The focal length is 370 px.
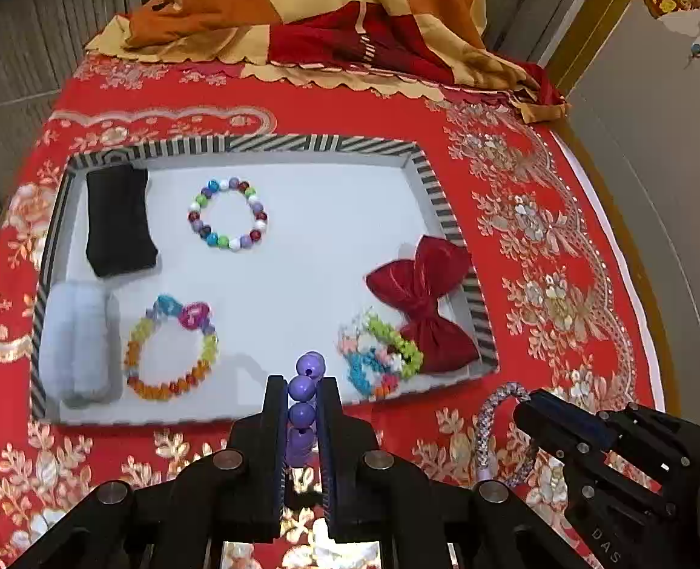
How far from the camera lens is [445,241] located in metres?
0.301

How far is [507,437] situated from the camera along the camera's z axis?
28.2cm

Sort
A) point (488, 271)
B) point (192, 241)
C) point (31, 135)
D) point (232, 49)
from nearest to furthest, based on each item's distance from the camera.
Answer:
point (192, 241) < point (488, 271) < point (232, 49) < point (31, 135)

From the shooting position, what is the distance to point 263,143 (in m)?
0.308

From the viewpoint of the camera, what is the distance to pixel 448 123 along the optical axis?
45.3 centimetres

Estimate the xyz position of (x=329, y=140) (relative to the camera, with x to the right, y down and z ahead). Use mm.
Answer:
(-16, -132, 323)

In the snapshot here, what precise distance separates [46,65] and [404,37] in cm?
75.5

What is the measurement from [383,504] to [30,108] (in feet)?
3.493

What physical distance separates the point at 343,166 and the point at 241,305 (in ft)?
0.572

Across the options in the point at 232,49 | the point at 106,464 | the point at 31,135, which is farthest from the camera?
the point at 31,135

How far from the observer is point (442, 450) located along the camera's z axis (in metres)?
0.263

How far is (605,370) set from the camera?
348 mm

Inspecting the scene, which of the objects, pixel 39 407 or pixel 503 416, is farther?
pixel 503 416

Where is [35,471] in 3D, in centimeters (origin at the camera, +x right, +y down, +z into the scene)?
(-21.7, 13.3, 16.7)

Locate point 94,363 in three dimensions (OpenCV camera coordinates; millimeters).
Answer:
(-158, 49, 190)

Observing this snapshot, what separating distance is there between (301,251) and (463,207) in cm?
19.1

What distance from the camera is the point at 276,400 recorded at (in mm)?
103

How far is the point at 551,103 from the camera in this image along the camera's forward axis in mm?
546

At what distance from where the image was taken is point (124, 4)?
0.474 m

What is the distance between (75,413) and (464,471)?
293 millimetres

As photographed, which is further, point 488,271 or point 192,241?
point 488,271

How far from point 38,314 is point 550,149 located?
67.2 centimetres

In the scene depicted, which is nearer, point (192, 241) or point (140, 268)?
point (140, 268)
